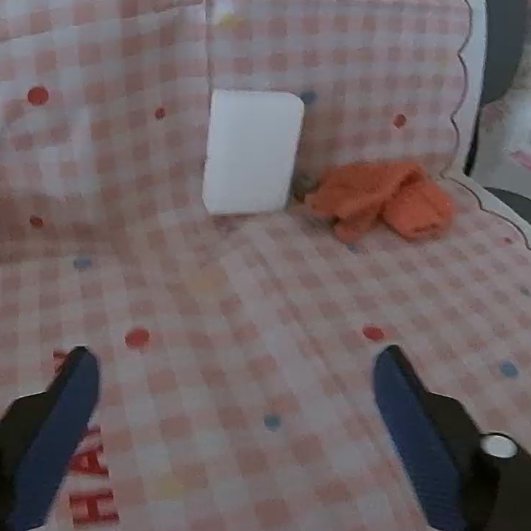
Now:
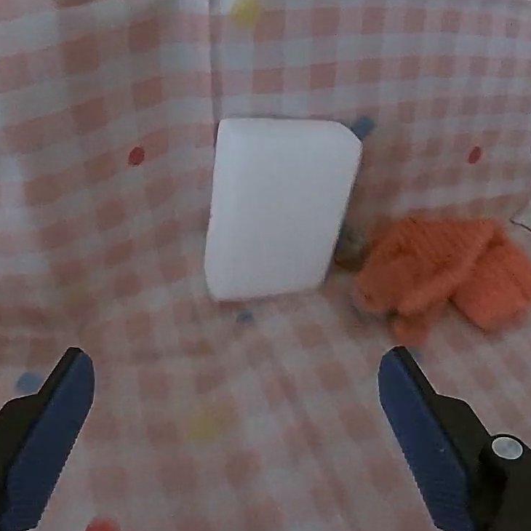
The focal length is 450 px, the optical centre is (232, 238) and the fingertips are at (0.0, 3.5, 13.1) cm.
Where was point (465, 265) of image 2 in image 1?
[388, 191]
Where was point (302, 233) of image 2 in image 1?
[269, 173]
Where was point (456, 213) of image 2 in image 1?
[388, 163]
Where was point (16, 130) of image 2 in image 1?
[89, 89]
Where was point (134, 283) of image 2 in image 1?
[153, 206]
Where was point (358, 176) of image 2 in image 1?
[305, 131]
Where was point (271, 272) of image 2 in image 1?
[248, 195]
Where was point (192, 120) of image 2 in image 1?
[194, 91]
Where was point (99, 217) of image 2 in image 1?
[134, 153]
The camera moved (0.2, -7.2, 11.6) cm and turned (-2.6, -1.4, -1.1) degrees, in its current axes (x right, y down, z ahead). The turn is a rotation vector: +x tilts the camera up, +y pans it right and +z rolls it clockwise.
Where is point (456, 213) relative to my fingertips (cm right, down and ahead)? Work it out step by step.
Match in image 1: (388, 163)
Lens distortion: large, but it has little effect on this depth
With the camera's turn undone = (388, 163) rotated by (2.6, 1.4, 1.1) degrees = (403, 144)
Disparity in y = 144 - 213 = -69 px
Pixels from centre = 144 - 238 = -94 px
Depth = (focal length * move down - pixels from centre * move ahead) / disparity = (450 * (-7.2) - (-94) * 11.6) / (-69) = (-3240 - (-1090.4)) / (-69) = -2149.6 / (-69) = 31.2 cm
Right of the camera: about 17.0 cm
Down from the camera: about -1.9 cm
Offset = (right, down, depth) - fingertips = (17.0, -1.9, 31.2) - (0.0, 3.5, 13.1) = (17.0, -5.4, 18.1) cm
Between the fingers? no
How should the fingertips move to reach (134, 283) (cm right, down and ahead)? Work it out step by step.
Match in image 1: (153, 206)
Lens distortion: small
With the camera's turn undone = (153, 206) rotated by (2.6, 1.4, 1.1) degrees = (165, 184)
Disparity in y = 184 - 283 = -99 px
Pixels from centre = 184 - 238 = -54 px
Depth = (focal length * move down - pixels from centre * move ahead) / disparity = (450 * (-7.2) - (-54) * 11.6) / (-99) = (-3240 - (-626.4)) / (-99) = -2613.6 / (-99) = 26.4 cm
Right of the camera: about -5.9 cm
Down from the camera: about 2.7 cm
Offset = (right, down, depth) - fingertips = (-5.9, 2.7, 26.4) - (0.0, 3.5, 13.1) = (-5.9, -0.8, 13.3) cm
Between the fingers? no
